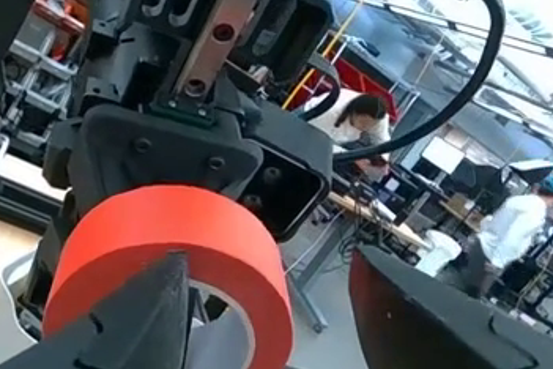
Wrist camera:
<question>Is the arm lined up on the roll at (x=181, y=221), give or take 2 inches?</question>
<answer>Yep.</answer>
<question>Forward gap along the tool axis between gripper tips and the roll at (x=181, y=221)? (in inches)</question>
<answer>0.4 inches.</answer>
